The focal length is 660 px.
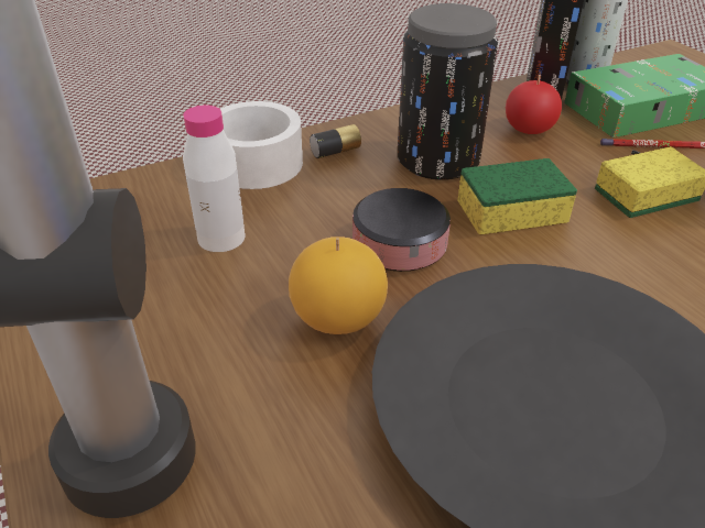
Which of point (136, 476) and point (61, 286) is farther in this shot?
point (136, 476)

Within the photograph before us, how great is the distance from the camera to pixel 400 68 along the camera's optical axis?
277.2 centimetres

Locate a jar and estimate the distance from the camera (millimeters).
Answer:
(445, 88), 609 millimeters

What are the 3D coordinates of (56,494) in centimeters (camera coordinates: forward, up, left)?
(40.3, -14.1, 18.0)

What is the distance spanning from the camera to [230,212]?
56.6cm

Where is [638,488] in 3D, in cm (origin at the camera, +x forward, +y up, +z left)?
(40.3, -13.7, -17.4)

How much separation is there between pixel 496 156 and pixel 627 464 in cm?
38.5

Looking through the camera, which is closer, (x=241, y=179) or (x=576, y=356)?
(x=576, y=356)

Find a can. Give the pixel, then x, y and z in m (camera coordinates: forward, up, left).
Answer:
(402,228), at (0.556, 0.030, -0.042)

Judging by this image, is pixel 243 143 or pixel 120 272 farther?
pixel 243 143

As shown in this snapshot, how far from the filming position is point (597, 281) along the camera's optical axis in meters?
0.524

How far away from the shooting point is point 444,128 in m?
0.635

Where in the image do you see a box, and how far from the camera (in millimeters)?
(639, 95), 741 millimeters

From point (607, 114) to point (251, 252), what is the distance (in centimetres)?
44.0

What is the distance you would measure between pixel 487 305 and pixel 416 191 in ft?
0.444

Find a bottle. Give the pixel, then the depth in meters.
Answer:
[213, 180], 0.539 meters

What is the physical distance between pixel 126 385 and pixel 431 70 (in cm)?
39.7

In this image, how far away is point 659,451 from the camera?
425 millimetres

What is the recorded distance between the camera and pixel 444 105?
62.0 centimetres

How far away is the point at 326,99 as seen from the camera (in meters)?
2.546

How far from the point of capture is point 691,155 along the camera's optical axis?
720 mm
